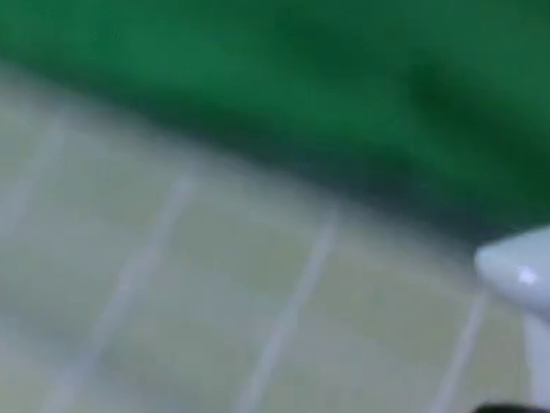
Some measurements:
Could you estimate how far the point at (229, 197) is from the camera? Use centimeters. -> 32.8cm.
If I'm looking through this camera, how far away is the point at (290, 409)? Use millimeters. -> 300mm.
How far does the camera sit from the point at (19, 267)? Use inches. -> 12.4in.
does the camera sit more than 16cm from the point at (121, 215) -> Yes.
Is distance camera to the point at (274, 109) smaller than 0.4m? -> Yes.
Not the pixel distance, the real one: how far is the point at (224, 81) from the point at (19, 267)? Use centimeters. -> 7.6cm.
